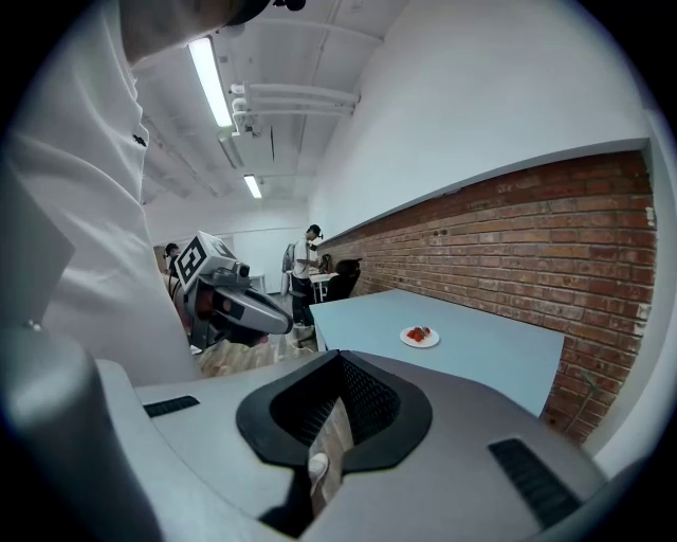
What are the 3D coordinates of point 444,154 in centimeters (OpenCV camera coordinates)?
(53.9, -61.2, 63.3)

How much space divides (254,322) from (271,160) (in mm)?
3162

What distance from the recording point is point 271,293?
14.185 ft

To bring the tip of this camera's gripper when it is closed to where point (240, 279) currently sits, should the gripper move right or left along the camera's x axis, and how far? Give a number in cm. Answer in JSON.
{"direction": "left", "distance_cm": 14.0}

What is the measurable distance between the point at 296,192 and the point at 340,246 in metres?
2.506

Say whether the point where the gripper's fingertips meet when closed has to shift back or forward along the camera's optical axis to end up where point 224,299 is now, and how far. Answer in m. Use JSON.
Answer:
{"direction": "forward", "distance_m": 0.061}

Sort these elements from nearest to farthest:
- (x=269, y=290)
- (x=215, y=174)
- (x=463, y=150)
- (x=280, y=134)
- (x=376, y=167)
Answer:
(x=463, y=150)
(x=376, y=167)
(x=280, y=134)
(x=215, y=174)
(x=269, y=290)

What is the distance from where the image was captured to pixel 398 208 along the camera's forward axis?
3.666 feet

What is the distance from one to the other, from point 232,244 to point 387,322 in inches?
186.91

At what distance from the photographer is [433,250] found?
98.1 cm

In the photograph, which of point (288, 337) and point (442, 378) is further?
point (288, 337)

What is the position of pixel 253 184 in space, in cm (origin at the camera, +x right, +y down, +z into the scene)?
(-182.8, -182.2, 286.4)

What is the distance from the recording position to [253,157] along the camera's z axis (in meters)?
1.930

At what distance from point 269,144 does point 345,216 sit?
150.2 cm

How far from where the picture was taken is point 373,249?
1.709m

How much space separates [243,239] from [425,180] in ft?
15.209

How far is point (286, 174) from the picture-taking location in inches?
123.59

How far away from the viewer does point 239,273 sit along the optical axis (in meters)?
0.212

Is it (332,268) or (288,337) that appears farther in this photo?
(332,268)

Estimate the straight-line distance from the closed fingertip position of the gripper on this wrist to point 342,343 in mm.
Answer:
555

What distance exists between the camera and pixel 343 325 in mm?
775

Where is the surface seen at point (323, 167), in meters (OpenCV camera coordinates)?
(-0.334, -1.966, 2.705)

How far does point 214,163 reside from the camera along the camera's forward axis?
2.376m

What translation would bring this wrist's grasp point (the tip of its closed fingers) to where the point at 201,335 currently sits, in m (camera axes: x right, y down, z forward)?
(-0.180, 0.032, 0.060)

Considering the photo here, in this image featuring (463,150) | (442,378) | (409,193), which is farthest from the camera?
(409,193)

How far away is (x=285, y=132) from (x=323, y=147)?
2.299 ft

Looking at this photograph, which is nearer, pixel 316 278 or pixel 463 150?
pixel 463 150
